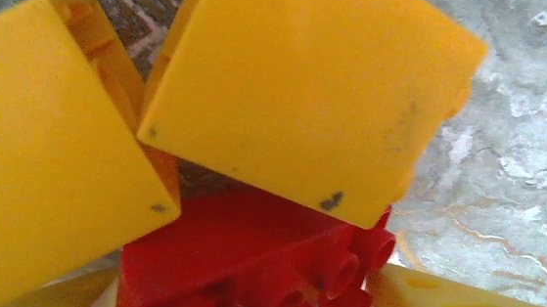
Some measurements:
**Question:** Compared with the red lego at (243, 285), which side edge of the frame is the block at (43, 181) closer to, left or right?
**Answer:** Left.

**Question:** With a horizontal ruler's zero at the left edge of the photo, which has the larger reading, the block at (43, 181) or the red lego at (243, 285)?
**Answer:** The red lego.

